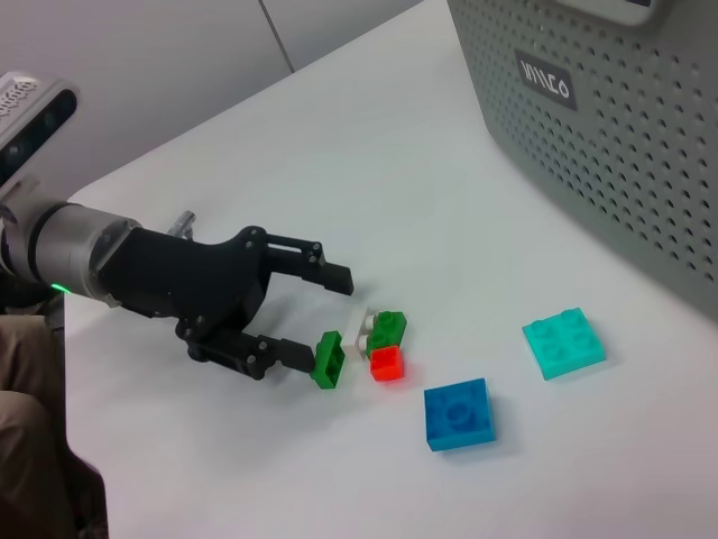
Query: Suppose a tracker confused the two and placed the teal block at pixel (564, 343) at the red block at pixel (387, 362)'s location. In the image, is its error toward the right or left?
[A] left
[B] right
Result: A
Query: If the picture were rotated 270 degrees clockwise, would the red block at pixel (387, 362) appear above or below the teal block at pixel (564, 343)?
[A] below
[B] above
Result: A
